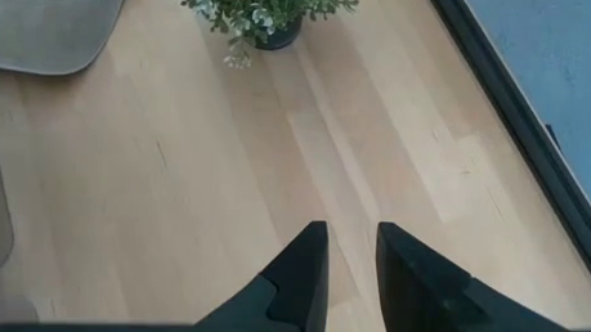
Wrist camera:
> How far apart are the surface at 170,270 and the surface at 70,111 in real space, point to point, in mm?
191 mm
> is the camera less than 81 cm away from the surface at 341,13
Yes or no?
yes
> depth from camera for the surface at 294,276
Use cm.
7.5 cm
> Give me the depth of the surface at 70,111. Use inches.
16.6 in
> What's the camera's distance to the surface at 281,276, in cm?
7.5 cm
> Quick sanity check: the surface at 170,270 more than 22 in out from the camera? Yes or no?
no
